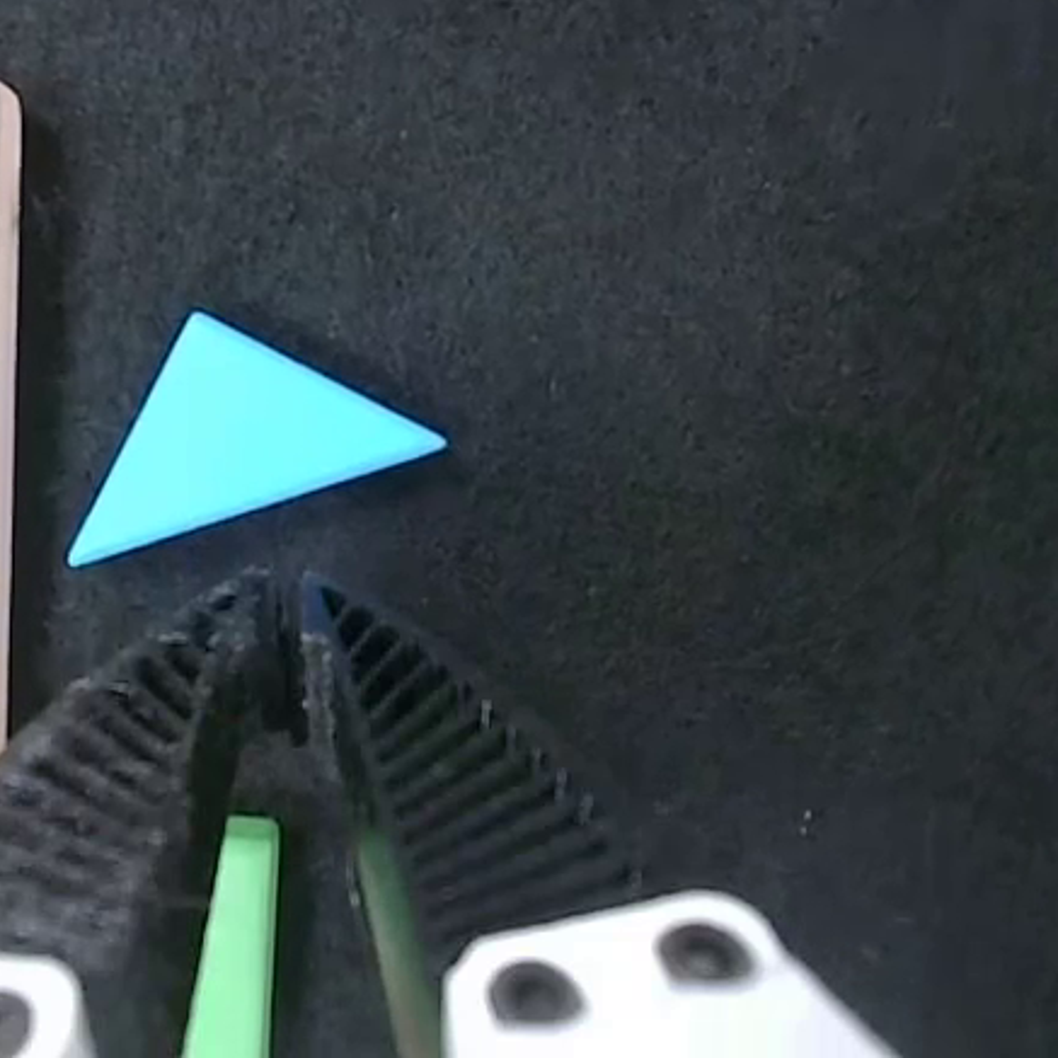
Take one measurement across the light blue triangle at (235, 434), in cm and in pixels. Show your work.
Actual size ~ 2.5 cm
Edge pixels: (196, 312), (260, 510)
Size in pixels = sqrt((260 - 196)**2 + (510 - 312)**2) = 208 px
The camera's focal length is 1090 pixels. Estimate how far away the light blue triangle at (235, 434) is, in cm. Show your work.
Distance = focal length * actual size / size in pixels = 1090 * 2.5 / 208 = 13.1 cm
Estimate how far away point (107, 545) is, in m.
0.13
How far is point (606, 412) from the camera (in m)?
0.14
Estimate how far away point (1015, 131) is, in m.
0.14
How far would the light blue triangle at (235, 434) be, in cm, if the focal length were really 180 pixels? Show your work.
Distance = focal length * actual size / size in pixels = 180 * 2.5 / 208 = 2.2 cm
